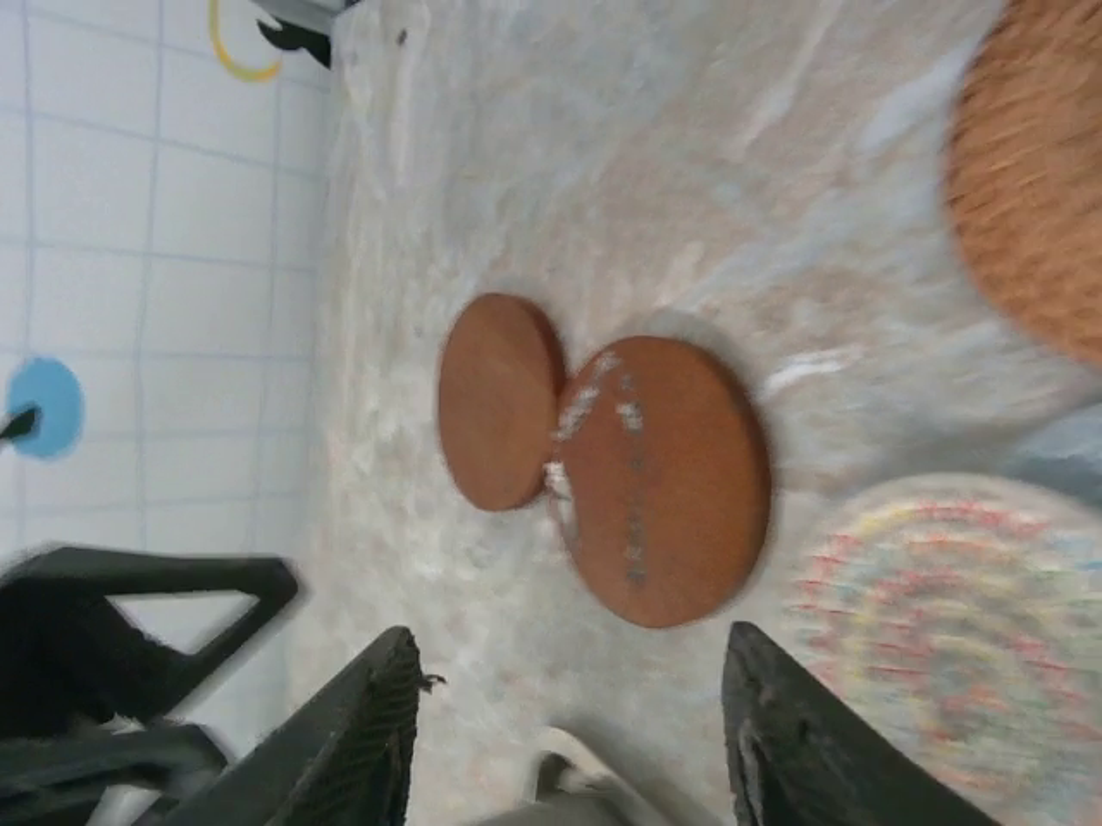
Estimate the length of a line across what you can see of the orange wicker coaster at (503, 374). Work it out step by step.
True size ≈ 10.8 cm
Opposite edges: (476, 504), (516, 298)
Apparent size = √((516 - 476)² + (504 - 298)²) = 210 px
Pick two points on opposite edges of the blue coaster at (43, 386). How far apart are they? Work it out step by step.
True size ≈ 8.2 cm
Opposite edges: (45, 358), (45, 458)
Apparent size = 458 - 358 = 100 px
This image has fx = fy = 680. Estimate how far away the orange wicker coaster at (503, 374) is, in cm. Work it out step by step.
Depth = focal length · true size / apparent size = 680 · 10.8 / 210 = 35.0 cm
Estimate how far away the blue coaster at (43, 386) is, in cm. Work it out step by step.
Depth = focal length · true size / apparent size = 680 · 8.2 / 100 = 55.8 cm
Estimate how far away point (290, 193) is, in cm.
60.6
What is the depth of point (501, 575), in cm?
35.1
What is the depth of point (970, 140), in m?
0.168
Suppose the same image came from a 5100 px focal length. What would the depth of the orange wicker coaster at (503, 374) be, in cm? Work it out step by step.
Depth = focal length · true size / apparent size = 5100 · 10.8 / 210 = 262.3 cm
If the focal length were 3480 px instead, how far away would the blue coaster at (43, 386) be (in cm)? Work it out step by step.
Depth = focal length · true size / apparent size = 3480 · 8.2 / 100 = 285.4 cm
